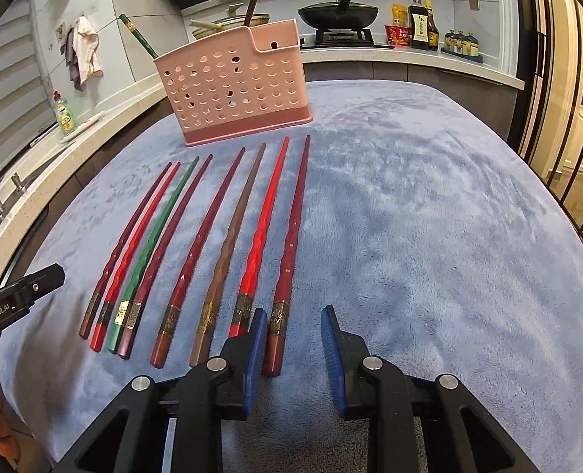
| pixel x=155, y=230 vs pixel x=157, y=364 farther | pixel x=155, y=230 |
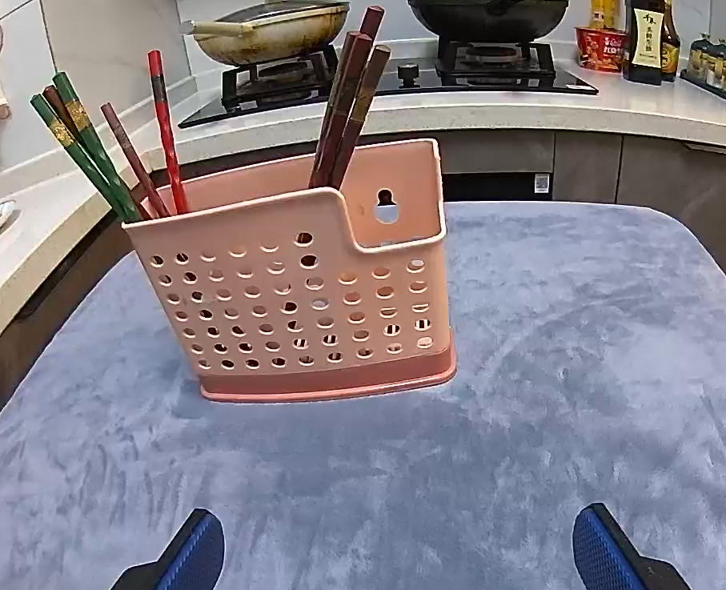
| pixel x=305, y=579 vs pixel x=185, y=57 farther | pixel x=185, y=57 |
